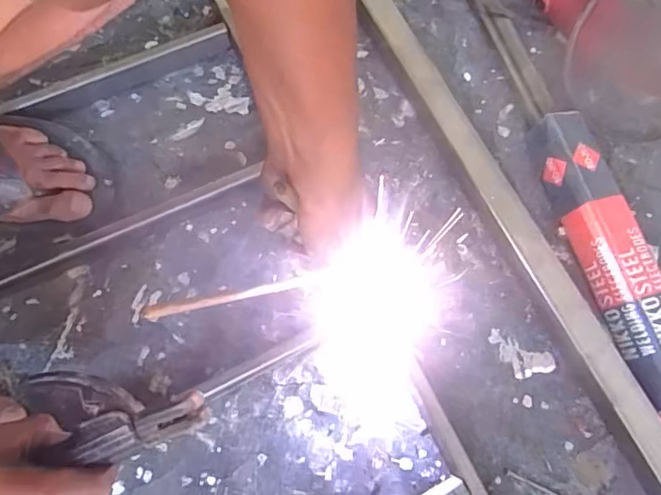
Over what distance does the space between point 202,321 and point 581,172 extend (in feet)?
1.333

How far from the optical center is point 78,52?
60.3 centimetres

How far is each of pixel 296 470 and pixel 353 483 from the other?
53 mm

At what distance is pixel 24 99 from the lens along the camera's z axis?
55.0 cm

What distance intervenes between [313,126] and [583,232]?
357 mm

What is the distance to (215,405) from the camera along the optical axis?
485 millimetres

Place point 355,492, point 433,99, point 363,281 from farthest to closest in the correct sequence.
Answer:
point 433,99
point 363,281
point 355,492

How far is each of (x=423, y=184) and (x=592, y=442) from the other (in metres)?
0.298

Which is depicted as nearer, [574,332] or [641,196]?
[574,332]

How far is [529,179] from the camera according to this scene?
0.561 meters

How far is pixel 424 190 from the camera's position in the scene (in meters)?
0.559

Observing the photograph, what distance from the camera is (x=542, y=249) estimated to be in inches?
20.09

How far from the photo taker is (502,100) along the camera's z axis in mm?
598

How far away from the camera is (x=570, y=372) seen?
19.84 inches

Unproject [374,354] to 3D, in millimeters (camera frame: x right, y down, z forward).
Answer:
(43, 103, 506)

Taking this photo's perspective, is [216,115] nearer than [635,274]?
No

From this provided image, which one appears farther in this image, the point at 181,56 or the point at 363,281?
the point at 181,56

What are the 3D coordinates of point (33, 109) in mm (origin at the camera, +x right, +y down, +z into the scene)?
(-318, -148, 560)

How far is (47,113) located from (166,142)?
137 millimetres

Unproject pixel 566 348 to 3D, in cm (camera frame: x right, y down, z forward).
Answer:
(23.0, 9.9, 51.0)

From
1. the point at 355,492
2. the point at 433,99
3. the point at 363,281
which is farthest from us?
the point at 433,99

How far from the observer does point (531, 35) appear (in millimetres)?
630

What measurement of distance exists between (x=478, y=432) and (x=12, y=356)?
436 millimetres
